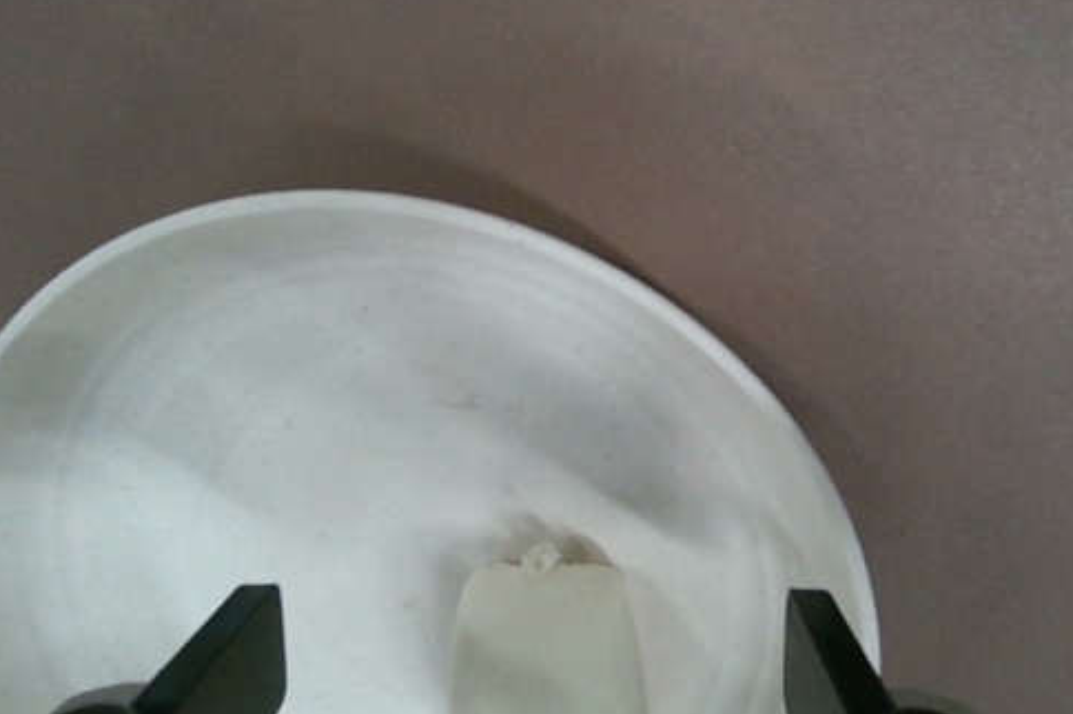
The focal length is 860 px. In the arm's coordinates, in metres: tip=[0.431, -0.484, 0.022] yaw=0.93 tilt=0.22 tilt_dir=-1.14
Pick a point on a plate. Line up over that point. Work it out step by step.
Plate: pixel (318, 420)
Going straight down, the gripper lands at: (539, 620)
Gap right in the picture ~ -0.050 m
Gap up in the picture ~ 0.034 m
Picture right, in the arm's axes = (cos(yaw), sin(yaw)) = (cos(0.93), sin(0.93)) = (0.598, 0.802)
Picture up, in the arm's axes = (-sin(yaw), cos(yaw)) = (-0.802, 0.598)
Move = gap right * picture right + gap up * picture up = -0.050 * (0.598, 0.802) + 0.034 * (-0.802, 0.598) = (-0.057, -0.020) m
Goal = tip + move = (0.431, -0.484) + (-0.057, -0.020) = (0.374, -0.504) m
Length of the move = sqrt((-0.057)**2 + (-0.020)**2) = 0.060 m
Lined up to begin with (within 0.02 m)? 0.060 >= 0.02, so no
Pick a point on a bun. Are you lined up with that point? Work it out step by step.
Bun: pixel (548, 697)
Going straight down, the gripper lands at: (539, 620)
Gap right in the picture ~ 0.004 m
Gap up in the picture ~ -0.010 m
Picture right, in the arm's axes = (cos(yaw), sin(yaw)) = (cos(0.93), sin(0.93)) = (0.598, 0.802)
Picture up, in the arm's axes = (-sin(yaw), cos(yaw)) = (-0.802, 0.598)
Move = gap right * picture right + gap up * picture up = 0.004 * (0.598, 0.802) + (-0.010) * (-0.802, 0.598) = (0.010, -0.003) m
Goal = tip + move = (0.431, -0.484) + (0.010, -0.003) = (0.441, -0.487) m
Length of the move = sqrt(0.010**2 + (-0.003)**2) = 0.010 m
Lined up (within 0.02 m)? 0.010 < 0.02, so yes
